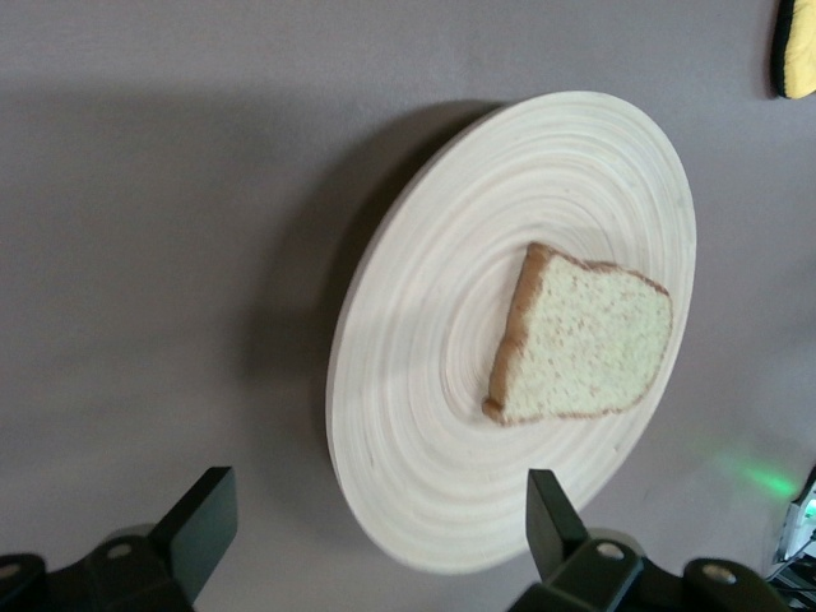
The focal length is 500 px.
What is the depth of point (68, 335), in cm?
19.5
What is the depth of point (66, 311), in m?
0.193
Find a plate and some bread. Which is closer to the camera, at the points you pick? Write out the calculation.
Plate: pixel (570, 171), depth ≈ 29.2 cm
Bread: pixel (582, 349), depth ≈ 33.6 cm
Depths: 29.2 < 33.6
Answer: plate
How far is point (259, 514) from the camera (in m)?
0.272
